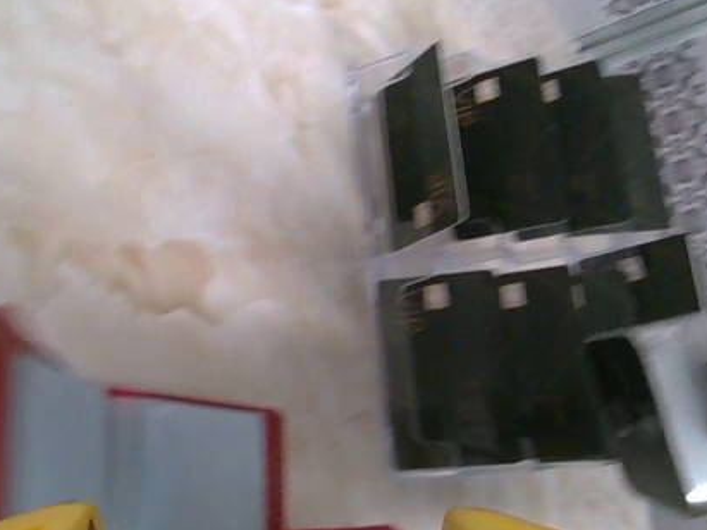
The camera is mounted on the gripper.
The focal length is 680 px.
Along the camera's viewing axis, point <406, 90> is 33.0 centimetres out.
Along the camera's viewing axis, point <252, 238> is 25.3 centimetres out.
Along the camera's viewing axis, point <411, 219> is 31.8 centimetres out.
